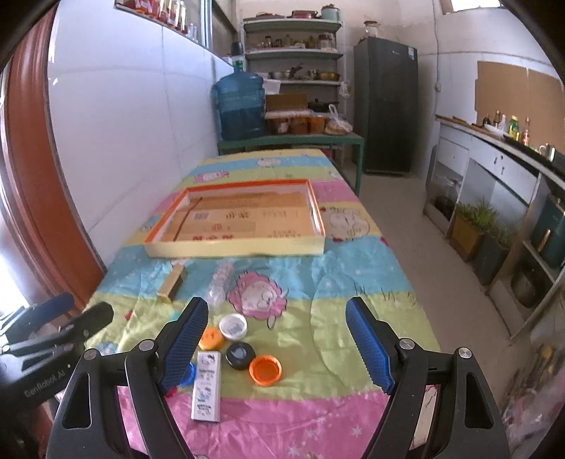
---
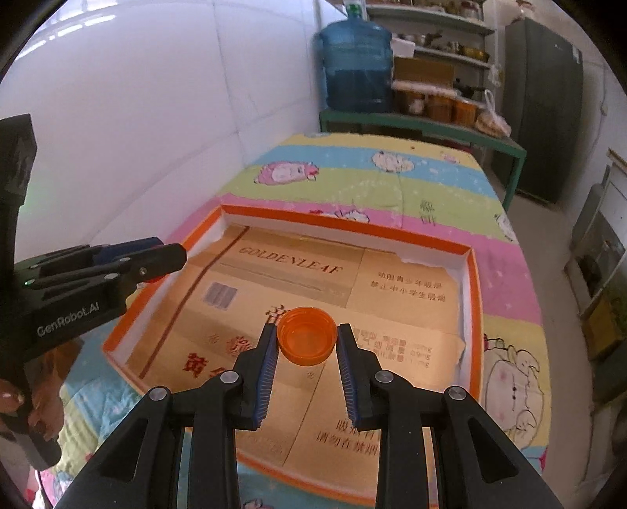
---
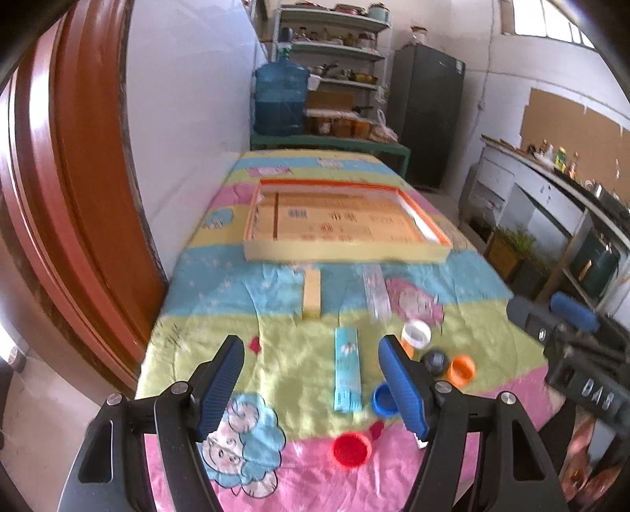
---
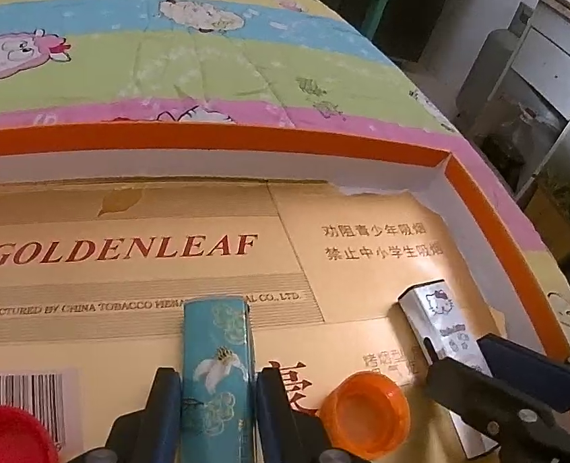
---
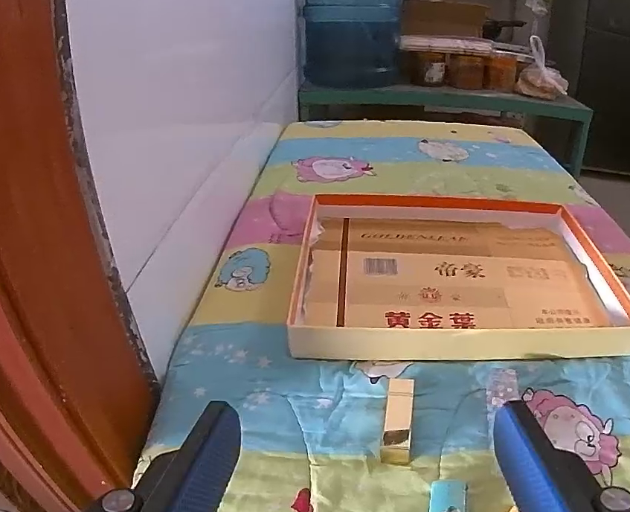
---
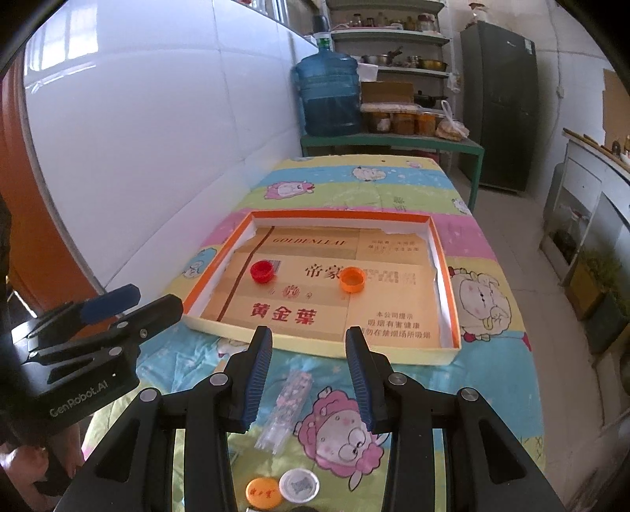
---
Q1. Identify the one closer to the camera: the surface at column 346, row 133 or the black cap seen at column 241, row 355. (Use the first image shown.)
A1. The black cap seen at column 241, row 355

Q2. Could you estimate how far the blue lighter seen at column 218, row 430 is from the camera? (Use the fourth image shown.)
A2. 0.108m

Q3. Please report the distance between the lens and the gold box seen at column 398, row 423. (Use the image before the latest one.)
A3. 0.273m

